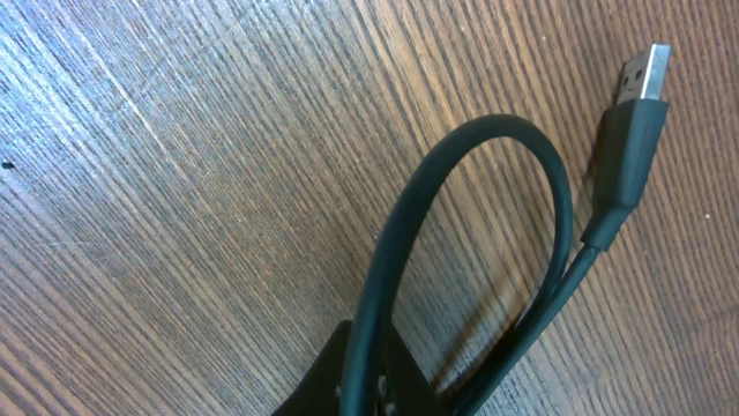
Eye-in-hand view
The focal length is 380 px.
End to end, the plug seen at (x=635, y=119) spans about 5 centimeters.
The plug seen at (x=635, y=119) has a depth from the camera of 9 centimeters.
